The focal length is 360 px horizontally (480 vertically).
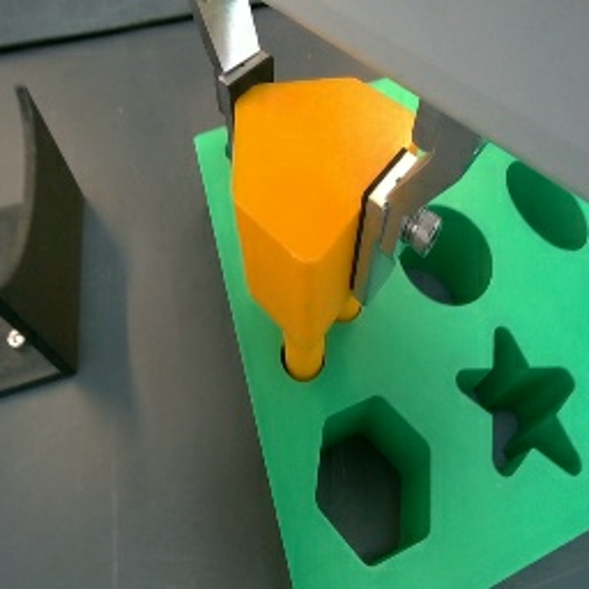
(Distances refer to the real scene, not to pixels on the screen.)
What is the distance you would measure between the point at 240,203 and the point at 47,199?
0.567 feet

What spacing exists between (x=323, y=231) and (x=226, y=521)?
140 millimetres

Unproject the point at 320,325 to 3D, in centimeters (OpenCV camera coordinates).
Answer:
(1.2, 0.8, 12.7)

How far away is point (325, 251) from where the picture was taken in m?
0.10

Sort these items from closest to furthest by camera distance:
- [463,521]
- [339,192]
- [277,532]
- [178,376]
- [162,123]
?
1. [339,192]
2. [463,521]
3. [277,532]
4. [178,376]
5. [162,123]

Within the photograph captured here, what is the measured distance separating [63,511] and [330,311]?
0.17 m

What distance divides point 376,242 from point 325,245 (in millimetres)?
19

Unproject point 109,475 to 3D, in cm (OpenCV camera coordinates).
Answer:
(-9.9, 7.5, 19.8)

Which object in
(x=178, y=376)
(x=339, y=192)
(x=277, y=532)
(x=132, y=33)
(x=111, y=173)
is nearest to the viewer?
(x=339, y=192)

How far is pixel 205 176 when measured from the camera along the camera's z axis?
221mm

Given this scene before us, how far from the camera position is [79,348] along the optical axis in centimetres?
22.9

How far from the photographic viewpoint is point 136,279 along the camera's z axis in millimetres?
249

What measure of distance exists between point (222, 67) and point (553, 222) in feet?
0.73

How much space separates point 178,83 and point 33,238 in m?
0.19

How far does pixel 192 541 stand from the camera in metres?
0.18

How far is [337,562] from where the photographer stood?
138 mm

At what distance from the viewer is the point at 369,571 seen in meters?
0.14

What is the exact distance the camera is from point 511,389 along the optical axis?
7.38 inches

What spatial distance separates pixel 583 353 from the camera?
173 mm

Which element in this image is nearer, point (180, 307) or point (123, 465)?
point (123, 465)

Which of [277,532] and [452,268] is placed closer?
[277,532]

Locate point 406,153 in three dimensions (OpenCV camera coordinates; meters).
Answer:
(0.039, -0.035, 0.119)

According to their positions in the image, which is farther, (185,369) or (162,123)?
(162,123)
